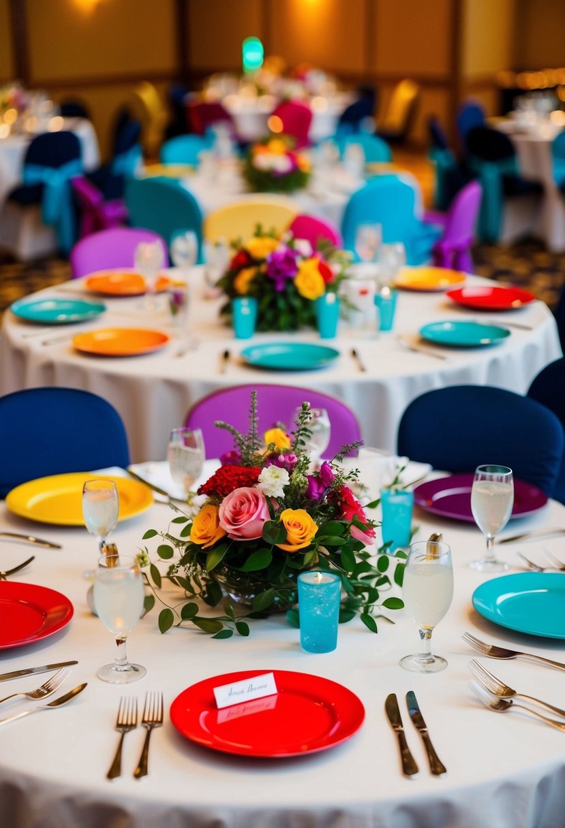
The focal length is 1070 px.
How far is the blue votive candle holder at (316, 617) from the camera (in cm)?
170.4
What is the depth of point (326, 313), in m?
3.674
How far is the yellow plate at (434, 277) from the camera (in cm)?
446.5
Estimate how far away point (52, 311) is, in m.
3.973
